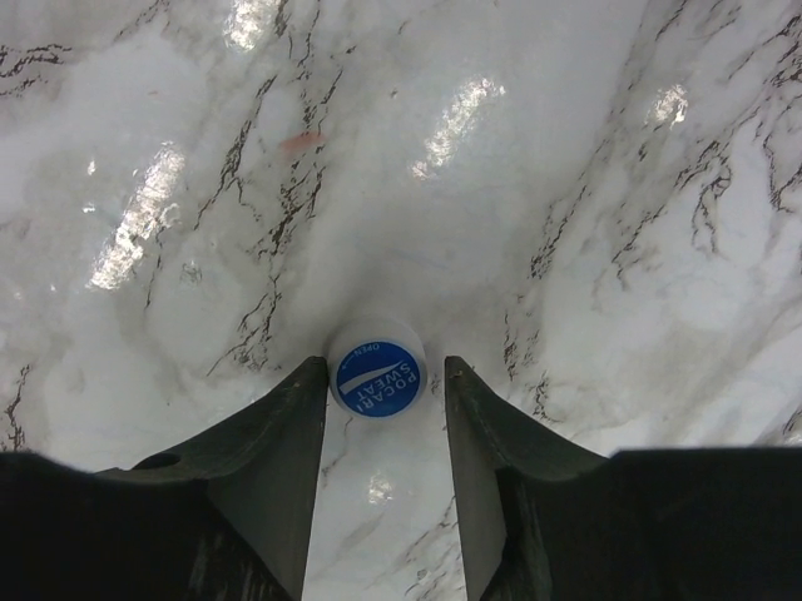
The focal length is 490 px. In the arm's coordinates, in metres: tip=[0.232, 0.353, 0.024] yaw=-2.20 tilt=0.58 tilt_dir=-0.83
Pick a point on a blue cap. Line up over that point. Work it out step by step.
Blue cap: at (380, 382)
Spot straight below the gripper: (384, 368)
Offset right in the image ~ -0.002 m
Offset up in the image ~ 0.000 m
Image right, in the arm's axes = (cos(yaw), sin(yaw)) = (cos(-2.20), sin(-2.20)) = (-0.589, -0.808)
Image up, in the arm's axes = (-sin(yaw), cos(yaw)) = (0.808, -0.589)
Move = offset right * image right + offset up * image up = -0.002 * (-0.589, -0.808) + 0.000 * (0.808, -0.589) = (0.001, 0.002) m
Goal = tip + move = (0.232, 0.353) + (0.001, 0.002) = (0.233, 0.355) m
Length of the move = sqrt(0.001**2 + 0.002**2) = 0.002 m
Already lined up (within 0.02 m)? 0.002 < 0.02, so yes
